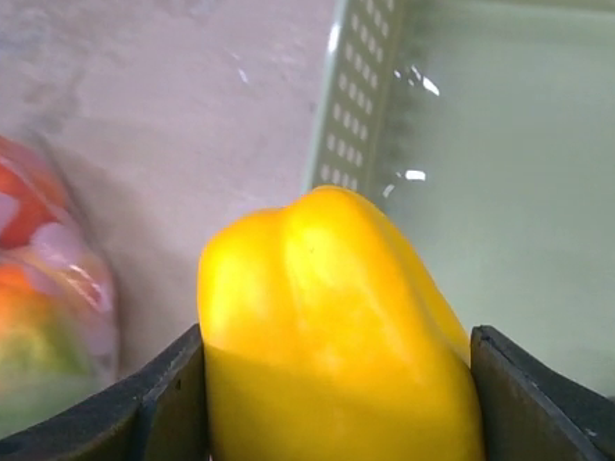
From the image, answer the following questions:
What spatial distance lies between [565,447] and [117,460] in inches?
2.38

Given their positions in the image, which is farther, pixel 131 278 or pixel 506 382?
pixel 131 278

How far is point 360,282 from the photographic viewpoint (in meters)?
0.12

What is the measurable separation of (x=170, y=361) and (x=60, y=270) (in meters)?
0.24

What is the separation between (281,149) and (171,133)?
0.08 m

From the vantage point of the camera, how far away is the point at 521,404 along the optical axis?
0.327 feet

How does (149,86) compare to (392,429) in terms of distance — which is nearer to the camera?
(392,429)

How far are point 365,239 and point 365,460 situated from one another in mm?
45

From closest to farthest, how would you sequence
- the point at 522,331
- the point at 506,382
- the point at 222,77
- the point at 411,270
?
the point at 506,382 → the point at 411,270 → the point at 522,331 → the point at 222,77

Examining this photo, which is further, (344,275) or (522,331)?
(522,331)

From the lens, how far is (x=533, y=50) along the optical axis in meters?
0.33

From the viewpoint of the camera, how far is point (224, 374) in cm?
12.4

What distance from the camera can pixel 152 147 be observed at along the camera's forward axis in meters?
0.40

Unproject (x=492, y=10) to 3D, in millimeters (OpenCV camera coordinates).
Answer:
(106, -126, 337)

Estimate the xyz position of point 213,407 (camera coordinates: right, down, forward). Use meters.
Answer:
(-0.019, 0.037, 0.126)

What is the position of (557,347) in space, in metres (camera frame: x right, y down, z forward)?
(0.135, 0.063, 0.314)

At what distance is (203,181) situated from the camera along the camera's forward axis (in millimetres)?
389

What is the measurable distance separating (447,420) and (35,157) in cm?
34.6

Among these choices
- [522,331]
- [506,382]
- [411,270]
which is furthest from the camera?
[522,331]

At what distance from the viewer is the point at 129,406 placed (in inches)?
3.65

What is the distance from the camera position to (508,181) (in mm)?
327

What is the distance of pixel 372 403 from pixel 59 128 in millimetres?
374

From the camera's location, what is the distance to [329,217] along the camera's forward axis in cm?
13.4
